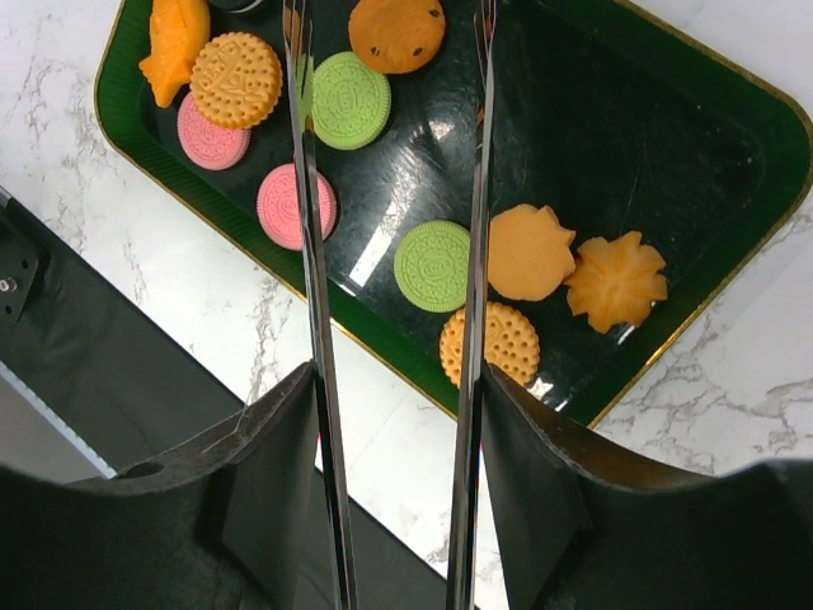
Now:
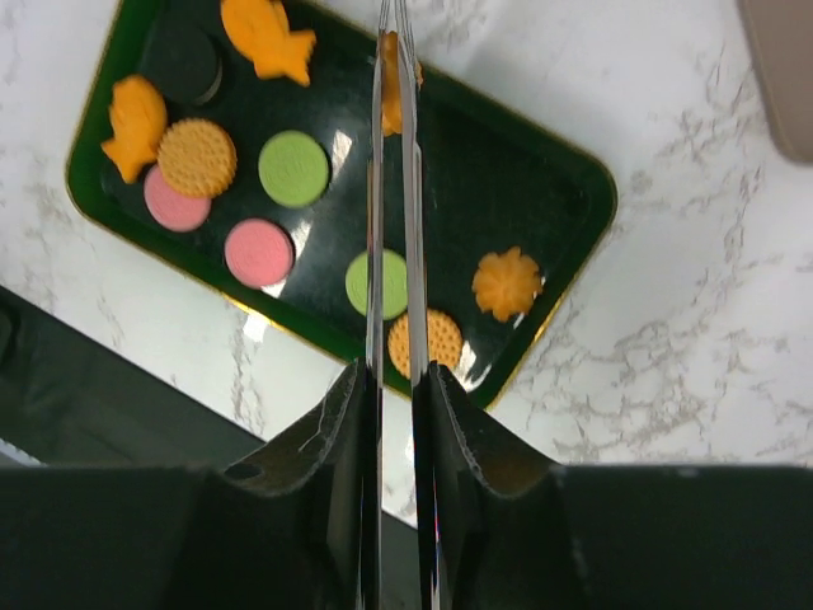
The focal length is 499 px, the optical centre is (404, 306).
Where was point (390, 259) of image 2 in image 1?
[454, 235]
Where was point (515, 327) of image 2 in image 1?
[618, 343]
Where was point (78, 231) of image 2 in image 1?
[111, 164]
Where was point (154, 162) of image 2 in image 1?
[188, 82]
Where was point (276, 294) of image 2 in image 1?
hidden
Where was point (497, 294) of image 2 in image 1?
[598, 293]
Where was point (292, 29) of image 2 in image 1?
out of view
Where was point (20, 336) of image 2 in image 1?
[48, 275]
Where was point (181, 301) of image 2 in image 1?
[207, 256]
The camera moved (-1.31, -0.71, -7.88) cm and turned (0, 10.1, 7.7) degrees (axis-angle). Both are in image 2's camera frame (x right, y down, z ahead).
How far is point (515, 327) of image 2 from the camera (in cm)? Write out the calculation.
Same point in image 1: (618, 343)
Lens distortion: small
Corrected for the turn = (618, 343) rotated by (0, -10.1, -7.7) degrees = (523, 319)
Parallax in x = 523 - 515 = 8 px, too small to triangulate
Depth ≈ 31.9 cm
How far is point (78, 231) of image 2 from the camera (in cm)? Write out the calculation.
Same point in image 1: (111, 164)
Lens distortion: small
Corrected for the turn = (111, 164) rotated by (0, -10.1, -7.7) degrees = (-42, 197)
Parallax in x = -42 - 78 = -120 px
Pixels from centre = -42 - 404 = -446 px
Depth = (focal length * move right - pixels from centre * move ahead) / parallax = (499 * (-1.31) - (-446) * (-7.88)) / (-120) = (-653.69 - 3514.48) / (-120) = -4168.17 / (-120) = 34.7 cm
